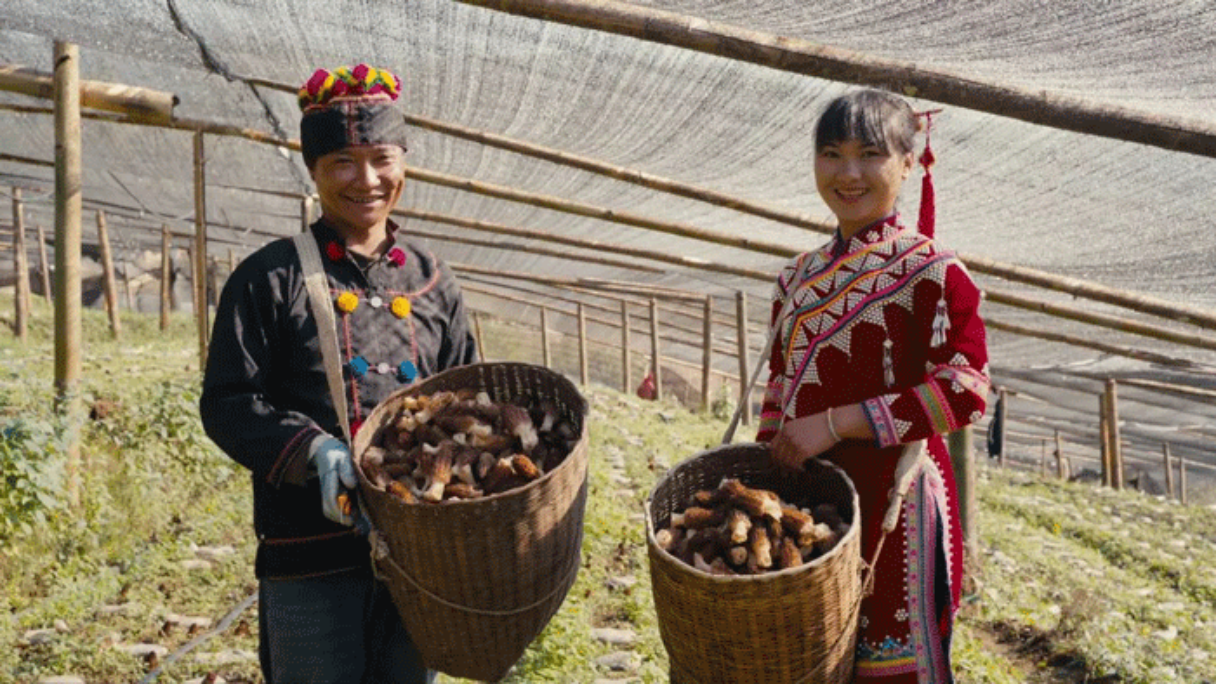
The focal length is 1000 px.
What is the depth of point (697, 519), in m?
2.225
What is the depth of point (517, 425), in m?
2.361
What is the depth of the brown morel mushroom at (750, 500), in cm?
217.0
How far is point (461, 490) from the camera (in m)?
2.158
